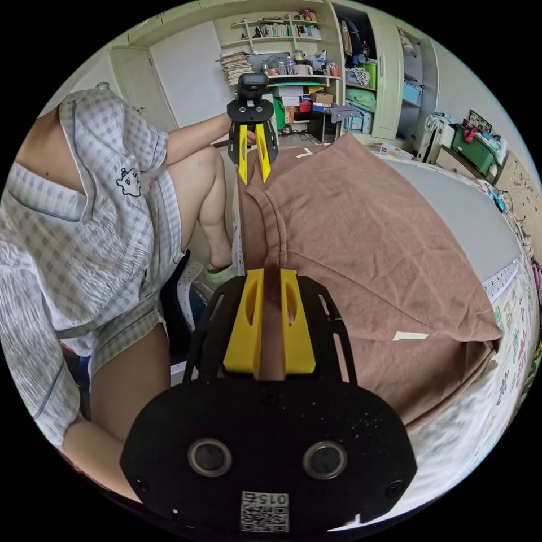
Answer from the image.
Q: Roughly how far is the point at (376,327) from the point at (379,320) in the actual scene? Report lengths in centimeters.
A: 1.4cm
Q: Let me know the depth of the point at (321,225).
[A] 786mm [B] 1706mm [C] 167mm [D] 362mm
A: D
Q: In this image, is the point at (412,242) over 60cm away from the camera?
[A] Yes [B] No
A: B
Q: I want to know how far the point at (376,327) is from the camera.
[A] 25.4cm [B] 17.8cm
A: A
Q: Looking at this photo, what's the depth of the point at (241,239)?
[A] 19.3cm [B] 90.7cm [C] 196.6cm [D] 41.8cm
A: D
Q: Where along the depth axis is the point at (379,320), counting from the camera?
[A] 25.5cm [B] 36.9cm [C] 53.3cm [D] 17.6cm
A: A
